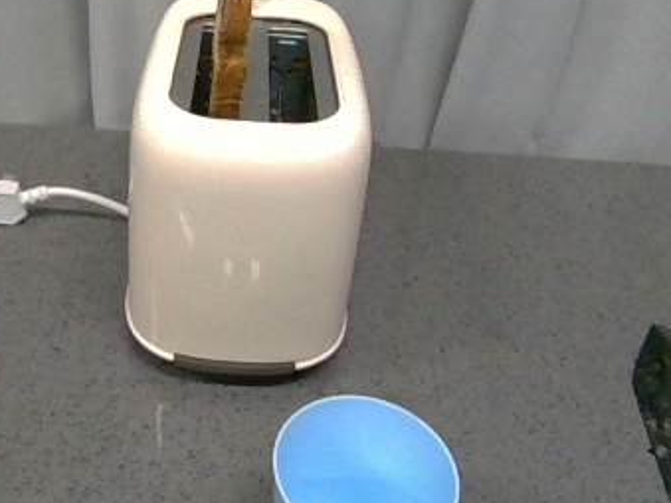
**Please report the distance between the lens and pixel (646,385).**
Pixel (646,385) sits about 105 millimetres away.

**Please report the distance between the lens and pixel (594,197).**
Pixel (594,197) sits about 704 millimetres away.

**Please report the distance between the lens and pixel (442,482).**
Pixel (442,482) sits about 350 millimetres away.

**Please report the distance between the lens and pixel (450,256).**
Pixel (450,256) sits about 605 millimetres away.

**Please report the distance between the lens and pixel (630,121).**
Pixel (630,121) sits about 735 millimetres away.

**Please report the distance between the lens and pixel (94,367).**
Pixel (94,367) sits about 464 millimetres away.

